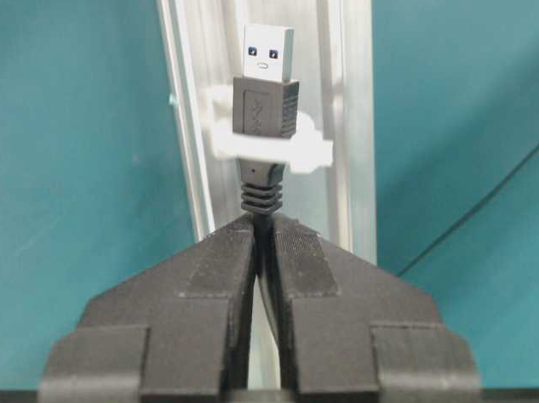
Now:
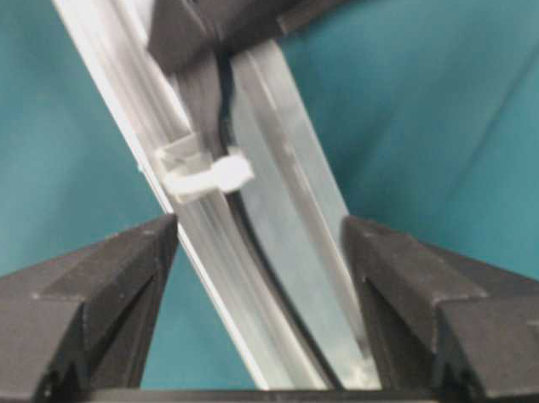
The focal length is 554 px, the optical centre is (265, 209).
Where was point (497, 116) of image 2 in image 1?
[529, 161]
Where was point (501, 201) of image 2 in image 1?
[501, 244]
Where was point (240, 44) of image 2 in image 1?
moved
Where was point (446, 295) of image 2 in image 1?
on the gripper
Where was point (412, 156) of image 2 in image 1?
[441, 174]
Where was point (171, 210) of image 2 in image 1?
[202, 160]
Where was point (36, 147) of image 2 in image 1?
[66, 39]
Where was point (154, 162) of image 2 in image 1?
[204, 104]
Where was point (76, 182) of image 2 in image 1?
[98, 93]
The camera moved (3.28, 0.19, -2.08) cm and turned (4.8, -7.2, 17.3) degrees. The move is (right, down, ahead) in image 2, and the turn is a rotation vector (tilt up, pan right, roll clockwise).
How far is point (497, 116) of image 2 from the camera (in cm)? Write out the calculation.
Same point in image 1: (529, 161)
Lens distortion: small
Corrected for the turn = (529, 161) rotated by (-4.8, 7.2, -17.3) degrees = (595, 114)
Shift in x = 595 - 497 = 98 px
Pixels from centre = 595 - 265 = 330 px
Depth = (focal length · move right - pixels from centre · move ahead) / shift = (554 · 3.28 - 330 · (-2.08)) / 98 = (1817.12 - (-686.4)) / 98 = 2503.52 / 98 = 25.5 cm
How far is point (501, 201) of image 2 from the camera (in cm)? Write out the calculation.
Same point in image 1: (501, 244)
Lens distortion: small
Corrected for the turn = (501, 244) rotated by (-4.8, 7.2, -17.3) degrees = (595, 206)
Shift in x = 595 - 501 = 94 px
Pixels from centre = 595 - 265 = 330 px
Depth = (focal length · move right - pixels from centre · move ahead) / shift = (554 · 3.28 - 330 · (-2.08)) / 94 = (1817.12 - (-686.4)) / 94 = 2503.52 / 94 = 26.6 cm
